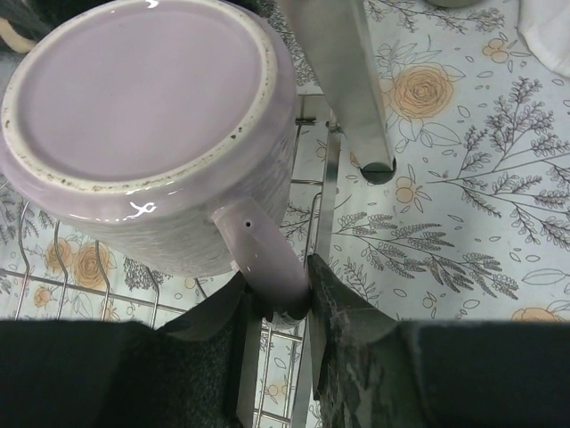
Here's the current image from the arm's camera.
**Could you tell me the width of the handle @ 272,269?**
17 mm

**Can you measure the mug @ 149,111 to the handle @ 272,269?
1. 17 mm
2. 64 mm
3. 125 mm
4. 33 mm**
2

